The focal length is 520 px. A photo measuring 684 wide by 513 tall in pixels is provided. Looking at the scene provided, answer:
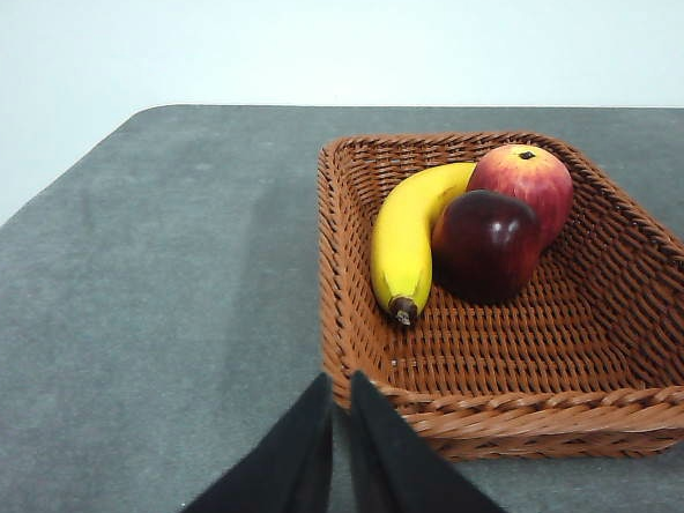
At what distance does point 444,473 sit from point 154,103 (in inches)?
28.94

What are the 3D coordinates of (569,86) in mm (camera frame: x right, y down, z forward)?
(301, -226, 701)

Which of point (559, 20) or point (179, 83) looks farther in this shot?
point (179, 83)

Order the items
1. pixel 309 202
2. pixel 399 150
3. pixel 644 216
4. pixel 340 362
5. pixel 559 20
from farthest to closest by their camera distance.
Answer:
pixel 559 20 → pixel 309 202 → pixel 399 150 → pixel 644 216 → pixel 340 362

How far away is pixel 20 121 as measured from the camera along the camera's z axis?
724mm

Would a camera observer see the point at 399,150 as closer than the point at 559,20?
Yes

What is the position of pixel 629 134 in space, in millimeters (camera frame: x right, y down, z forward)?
(334, -142, 615)

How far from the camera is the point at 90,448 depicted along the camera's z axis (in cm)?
24.7

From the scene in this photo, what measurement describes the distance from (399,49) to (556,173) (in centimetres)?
40.5

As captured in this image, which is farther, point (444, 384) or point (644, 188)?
point (644, 188)

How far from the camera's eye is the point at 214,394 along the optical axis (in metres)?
0.28

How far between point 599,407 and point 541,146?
0.909 ft

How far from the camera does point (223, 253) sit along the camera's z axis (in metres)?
0.40

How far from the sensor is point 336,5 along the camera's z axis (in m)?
0.65

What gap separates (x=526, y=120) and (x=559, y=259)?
35.8cm

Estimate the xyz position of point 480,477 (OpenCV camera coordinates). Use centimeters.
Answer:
(6.1, 9.9, 23.4)

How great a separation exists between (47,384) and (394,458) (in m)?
0.26

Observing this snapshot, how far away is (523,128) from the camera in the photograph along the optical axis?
637 millimetres

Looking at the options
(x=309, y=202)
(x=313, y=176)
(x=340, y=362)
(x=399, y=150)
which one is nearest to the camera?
(x=340, y=362)

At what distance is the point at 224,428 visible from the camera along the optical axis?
0.26 meters

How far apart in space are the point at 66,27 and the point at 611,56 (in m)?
0.69

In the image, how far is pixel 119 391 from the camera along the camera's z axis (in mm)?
278

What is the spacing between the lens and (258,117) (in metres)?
0.68
